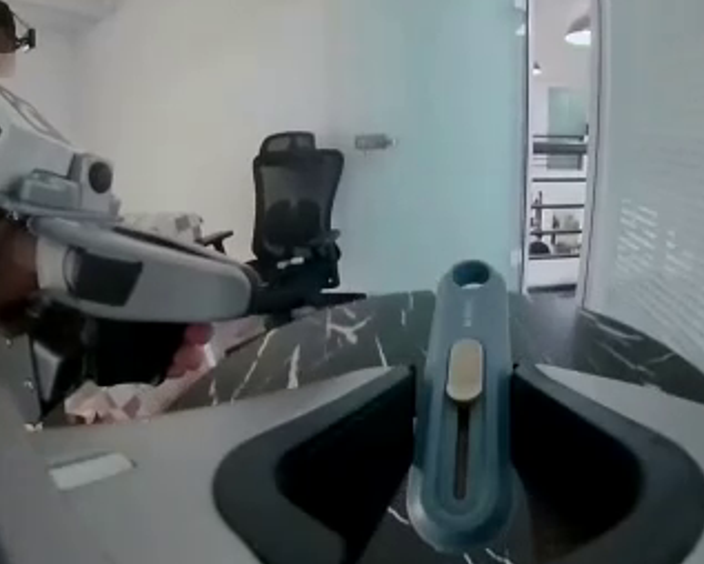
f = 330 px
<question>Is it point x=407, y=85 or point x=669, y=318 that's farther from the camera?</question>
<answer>Point x=407, y=85</answer>
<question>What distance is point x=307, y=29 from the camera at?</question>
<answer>1.63 m</answer>
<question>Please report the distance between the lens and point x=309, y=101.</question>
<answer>1.80 m</answer>
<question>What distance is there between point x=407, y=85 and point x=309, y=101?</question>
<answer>0.58 m</answer>
